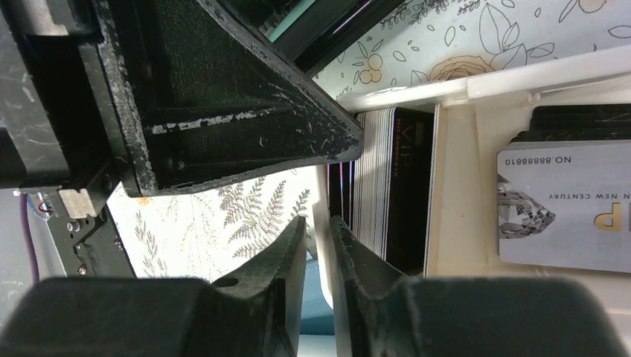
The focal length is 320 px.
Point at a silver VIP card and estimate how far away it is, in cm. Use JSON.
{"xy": [564, 185], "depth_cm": 14.0}
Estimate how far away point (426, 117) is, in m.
0.146
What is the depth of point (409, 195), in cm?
14.4
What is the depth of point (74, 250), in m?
0.366
